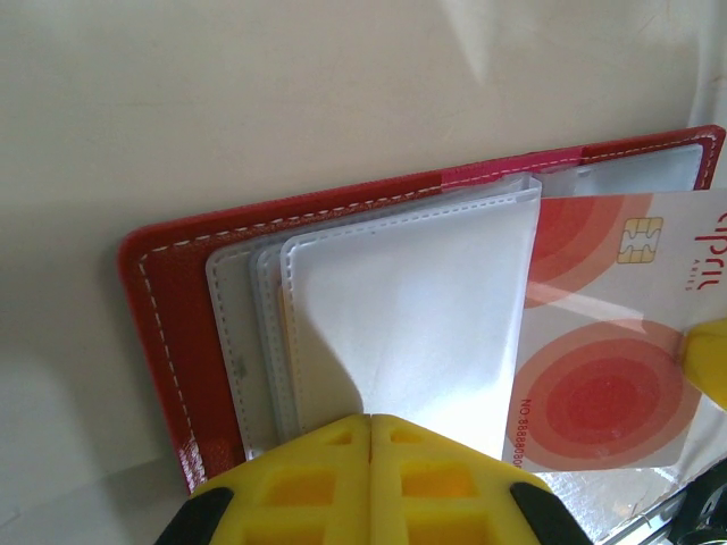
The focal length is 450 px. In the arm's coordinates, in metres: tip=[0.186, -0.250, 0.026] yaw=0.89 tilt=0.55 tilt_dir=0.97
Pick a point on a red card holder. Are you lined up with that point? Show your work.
Red card holder: pixel (163, 258)
Where the gripper would land: (347, 409)
Error right in the image ≈ -0.032 m
Error up in the image ≈ 0.045 m
Image right, in the arm's axes = (cos(yaw), sin(yaw)) = (cos(0.89), sin(0.89)) = (0.629, 0.777)
Image up, in the arm's axes = (-sin(yaw), cos(yaw)) = (-0.777, 0.629)
Move = error right × image right + error up × image up = -0.032 × (0.629, 0.777) + 0.045 × (-0.777, 0.629) = (-0.055, 0.003) m
New position = tip + move = (0.186, -0.250) + (-0.055, 0.003) = (0.131, -0.247) m
Length of the move = √((-0.055)² + 0.003²) = 0.055 m
Lined up (within 0.02 m)? 0.055 ≥ 0.02, so no
